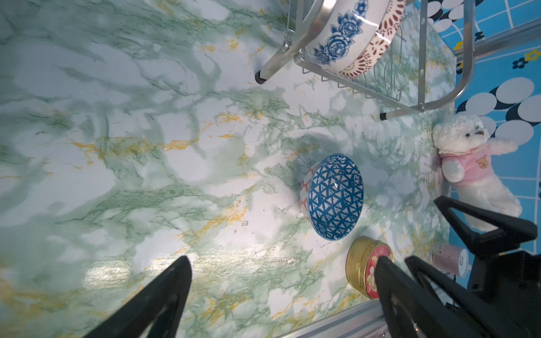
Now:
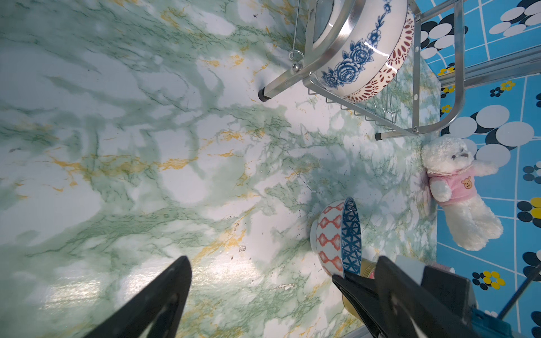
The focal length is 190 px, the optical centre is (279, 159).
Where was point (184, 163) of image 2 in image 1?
[186, 144]
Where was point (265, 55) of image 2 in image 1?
[260, 37]
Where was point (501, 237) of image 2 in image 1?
[519, 217]
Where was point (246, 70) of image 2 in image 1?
[241, 54]
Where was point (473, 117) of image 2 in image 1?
[493, 92]
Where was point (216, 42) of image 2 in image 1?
[211, 27]
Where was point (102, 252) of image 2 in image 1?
[118, 222]
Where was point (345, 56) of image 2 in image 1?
[333, 30]
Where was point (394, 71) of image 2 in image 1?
[387, 42]
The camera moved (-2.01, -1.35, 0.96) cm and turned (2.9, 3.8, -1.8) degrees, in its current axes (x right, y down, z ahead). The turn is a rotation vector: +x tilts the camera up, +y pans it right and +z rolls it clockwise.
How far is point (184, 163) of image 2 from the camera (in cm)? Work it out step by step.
Match in image 1: (186, 144)
Lens distortion: small
Without the rotation = (186, 144) rotated by (-2.9, -3.8, 1.8) degrees = (171, 150)
Shift in x = 171 − 184 = -13 px
Pixels from centre = 171 − 279 = -108 px
Depth = (focal length × move right − pixels from centre × move ahead) / shift = (190 × (-2.01) − (-108) × 0.96) / (-13) = (-381.9 − (-103.68)) / (-13) = -278.22 / (-13) = 21.4 cm
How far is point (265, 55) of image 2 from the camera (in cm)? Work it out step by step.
Match in image 1: (260, 37)
Lens distortion: small, but non-square pixels can throw off triangulation
Depth ≈ 27.2 cm
